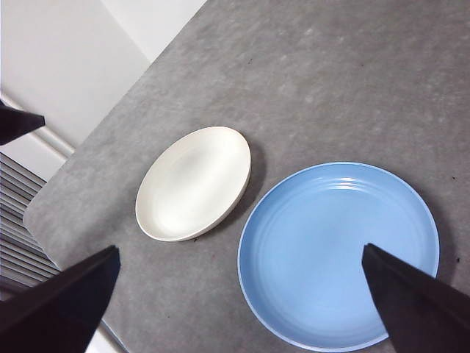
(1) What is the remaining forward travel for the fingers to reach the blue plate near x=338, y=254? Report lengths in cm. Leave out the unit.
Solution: 18.4
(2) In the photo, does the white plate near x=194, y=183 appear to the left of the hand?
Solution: yes
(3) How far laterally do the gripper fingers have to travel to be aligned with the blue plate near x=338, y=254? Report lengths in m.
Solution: right by 0.099
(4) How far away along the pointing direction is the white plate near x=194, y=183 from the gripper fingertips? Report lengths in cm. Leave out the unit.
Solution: 36.6
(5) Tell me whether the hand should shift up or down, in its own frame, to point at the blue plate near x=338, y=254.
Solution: down
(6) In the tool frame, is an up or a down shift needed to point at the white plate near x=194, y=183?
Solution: down
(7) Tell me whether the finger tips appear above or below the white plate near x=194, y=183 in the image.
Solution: below
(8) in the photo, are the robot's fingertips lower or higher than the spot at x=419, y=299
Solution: higher
